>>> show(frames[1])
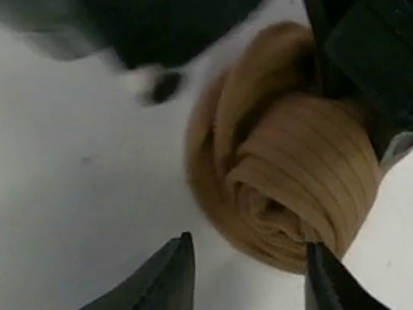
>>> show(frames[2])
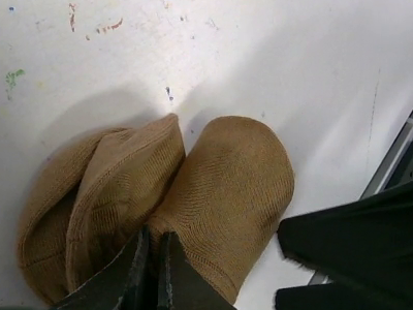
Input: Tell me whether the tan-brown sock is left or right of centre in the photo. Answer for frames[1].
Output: right
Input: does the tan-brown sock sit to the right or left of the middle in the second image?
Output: left
